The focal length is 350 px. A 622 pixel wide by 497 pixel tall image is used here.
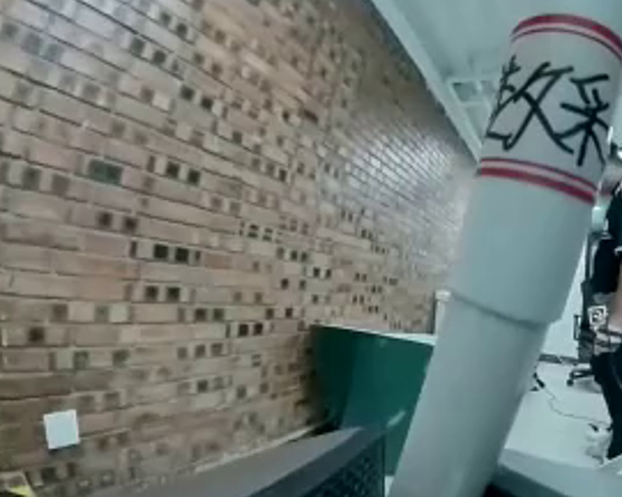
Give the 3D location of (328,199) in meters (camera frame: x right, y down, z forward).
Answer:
(0.075, -0.228, 1.604)

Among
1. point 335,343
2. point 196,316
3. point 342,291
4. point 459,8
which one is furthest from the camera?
point 459,8

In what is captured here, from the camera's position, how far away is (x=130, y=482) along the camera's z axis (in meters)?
0.91

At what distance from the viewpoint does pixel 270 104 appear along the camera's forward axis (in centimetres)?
129.2

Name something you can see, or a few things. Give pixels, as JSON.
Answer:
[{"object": "white pole", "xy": [533, 205]}]

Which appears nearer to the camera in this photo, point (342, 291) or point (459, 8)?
point (342, 291)

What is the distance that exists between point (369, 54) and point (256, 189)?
3.655 feet

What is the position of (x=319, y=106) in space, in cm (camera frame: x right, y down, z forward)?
(1.7, -62.5, 150.0)

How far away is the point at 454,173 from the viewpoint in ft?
10.09

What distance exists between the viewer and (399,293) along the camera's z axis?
2.24m

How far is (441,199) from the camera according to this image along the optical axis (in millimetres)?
2812

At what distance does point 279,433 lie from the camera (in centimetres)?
140.1

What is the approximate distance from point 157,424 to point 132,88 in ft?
3.11

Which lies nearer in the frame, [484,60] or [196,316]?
[196,316]

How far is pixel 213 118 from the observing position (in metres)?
1.11

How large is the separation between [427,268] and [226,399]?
1898mm

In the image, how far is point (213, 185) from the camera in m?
1.14

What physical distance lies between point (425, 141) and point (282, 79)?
1.50 meters
